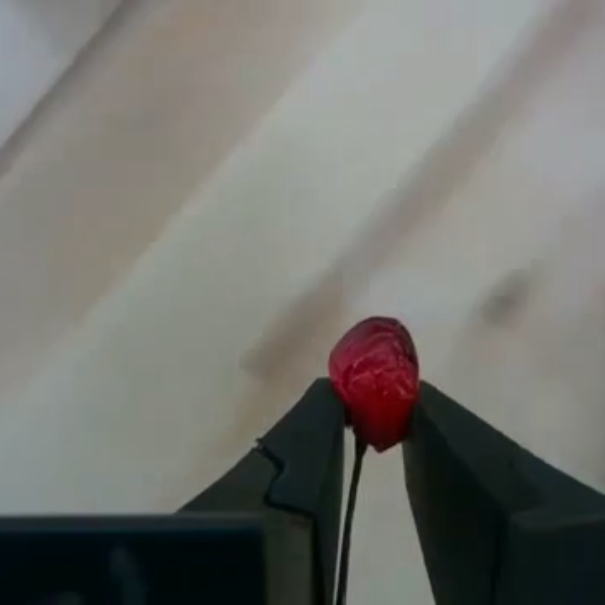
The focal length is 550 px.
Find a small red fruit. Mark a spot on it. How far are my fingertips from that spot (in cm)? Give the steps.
Where the fingertips would meet: pixel (371, 405), depth ≈ 11.0 cm
Small red fruit: pixel (373, 368), depth ≈ 9.9 cm
Ahead = object depth − fingertip depth = 9.9 − 11.0 = -1.1 cm
Right of the fingertips ≈ 0.0 cm
Down from the fingertips ≈ -0.8 cm
Straight-line distance = √(ahead² + right² + down²) = √((-1.1)² + 0.0² + (-0.8)²) = 1.4 cm
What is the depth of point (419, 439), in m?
0.087
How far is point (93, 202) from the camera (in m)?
0.153
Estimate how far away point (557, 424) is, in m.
0.167
